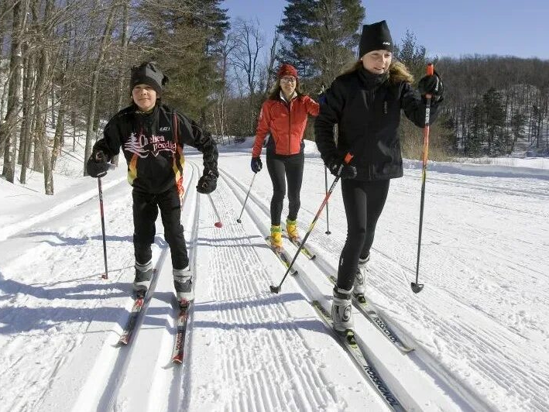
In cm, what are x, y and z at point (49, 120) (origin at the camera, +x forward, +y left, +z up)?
(1300, 754, 286)

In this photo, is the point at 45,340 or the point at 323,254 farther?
the point at 323,254

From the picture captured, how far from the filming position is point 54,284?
11.9 feet

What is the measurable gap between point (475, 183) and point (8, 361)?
10521mm

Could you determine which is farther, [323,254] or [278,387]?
[323,254]

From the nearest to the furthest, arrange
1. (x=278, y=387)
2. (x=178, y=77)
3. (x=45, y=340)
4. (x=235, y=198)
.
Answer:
(x=278, y=387), (x=45, y=340), (x=235, y=198), (x=178, y=77)

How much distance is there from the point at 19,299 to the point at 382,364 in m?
2.92

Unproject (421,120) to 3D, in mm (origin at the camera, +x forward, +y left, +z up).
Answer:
(2734, -1027, 597)

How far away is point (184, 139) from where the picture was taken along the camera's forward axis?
3226 mm

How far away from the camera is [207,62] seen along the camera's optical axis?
33.9 meters

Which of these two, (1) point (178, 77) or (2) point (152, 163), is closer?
(2) point (152, 163)

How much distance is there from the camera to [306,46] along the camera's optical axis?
31.6 m

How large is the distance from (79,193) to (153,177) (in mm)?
6402

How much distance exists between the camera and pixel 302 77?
36.0 m

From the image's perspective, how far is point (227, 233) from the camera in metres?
5.75

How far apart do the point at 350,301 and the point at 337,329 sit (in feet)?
0.71

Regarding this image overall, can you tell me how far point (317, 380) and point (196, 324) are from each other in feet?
3.51

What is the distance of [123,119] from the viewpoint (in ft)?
10.4

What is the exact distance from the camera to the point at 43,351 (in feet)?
8.22

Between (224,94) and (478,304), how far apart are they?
43.6 metres

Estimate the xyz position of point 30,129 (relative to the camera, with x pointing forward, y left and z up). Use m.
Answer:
(10.96, 6.89, 2.15)

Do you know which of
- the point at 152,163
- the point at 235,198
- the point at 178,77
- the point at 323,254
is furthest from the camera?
the point at 178,77

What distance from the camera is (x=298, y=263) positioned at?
4198mm
